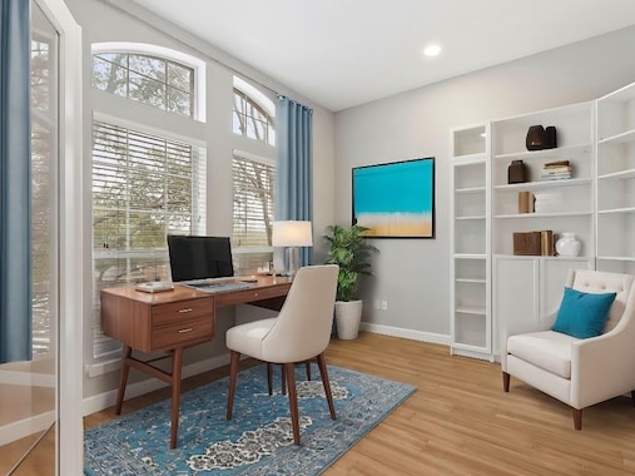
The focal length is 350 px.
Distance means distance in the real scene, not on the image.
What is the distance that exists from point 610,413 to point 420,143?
288 cm

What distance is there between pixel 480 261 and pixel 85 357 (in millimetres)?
3338

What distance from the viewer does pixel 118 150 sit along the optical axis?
8.48ft

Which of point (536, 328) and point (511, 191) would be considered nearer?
point (536, 328)

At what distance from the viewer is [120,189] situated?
260cm

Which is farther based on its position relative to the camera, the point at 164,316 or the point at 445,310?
the point at 445,310

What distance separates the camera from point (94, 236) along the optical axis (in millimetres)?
2466

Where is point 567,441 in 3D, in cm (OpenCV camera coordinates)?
(138, 112, 181)

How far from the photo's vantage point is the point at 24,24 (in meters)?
1.21

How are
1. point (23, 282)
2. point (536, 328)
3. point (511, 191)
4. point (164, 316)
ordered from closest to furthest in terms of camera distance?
1. point (23, 282)
2. point (164, 316)
3. point (536, 328)
4. point (511, 191)

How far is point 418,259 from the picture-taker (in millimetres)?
3853

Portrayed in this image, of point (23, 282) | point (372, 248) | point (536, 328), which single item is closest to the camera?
point (23, 282)

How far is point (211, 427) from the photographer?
208 cm

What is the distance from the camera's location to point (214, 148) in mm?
3166

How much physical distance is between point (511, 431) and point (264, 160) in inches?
121

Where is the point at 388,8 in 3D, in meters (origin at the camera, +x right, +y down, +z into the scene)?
(0.52, -1.65, 2.54)

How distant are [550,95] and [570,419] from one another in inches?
105

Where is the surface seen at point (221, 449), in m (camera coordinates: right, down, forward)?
(-0.50, 1.11, 1.85)

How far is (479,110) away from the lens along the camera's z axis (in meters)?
3.44

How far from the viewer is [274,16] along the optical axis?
2691 millimetres

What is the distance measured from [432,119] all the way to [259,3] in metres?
2.07

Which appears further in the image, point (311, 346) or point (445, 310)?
point (445, 310)

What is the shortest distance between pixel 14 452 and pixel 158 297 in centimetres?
93
